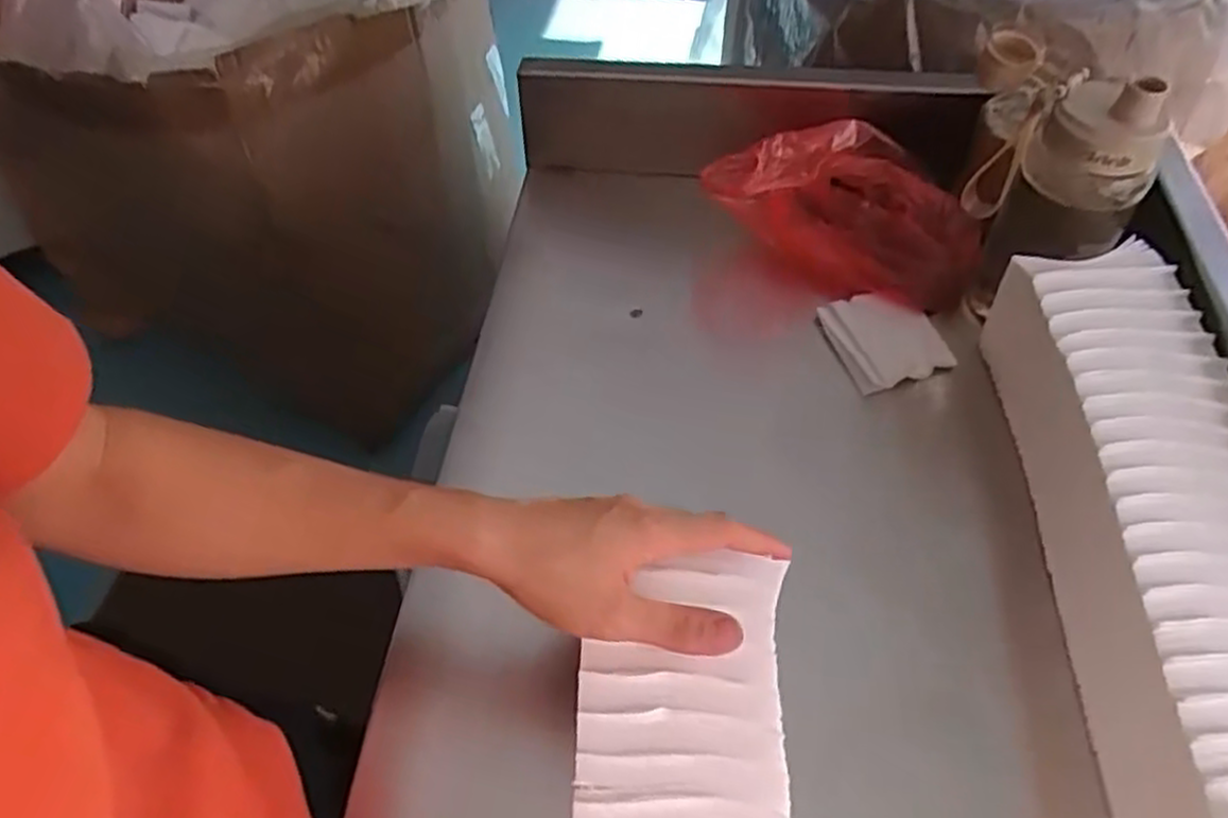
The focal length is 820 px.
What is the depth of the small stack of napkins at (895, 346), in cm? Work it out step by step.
Edges: (817, 309), (956, 364)
Real size ≈ 11.7 cm
Apparent size = √((956 − 817)² + (364 − 309)²) = 149 px
Depth = focal length × real size / apparent size = 820 × 11.7 / 149 = 64.4 cm
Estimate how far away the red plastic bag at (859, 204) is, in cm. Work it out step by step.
Edges: (763, 138), (950, 311)
Real size ≈ 20.5 cm
Apparent size = √((950 − 763)² + (311 − 138)²) = 255 px
Depth = focal length × real size / apparent size = 820 × 20.5 / 255 = 65.9 cm
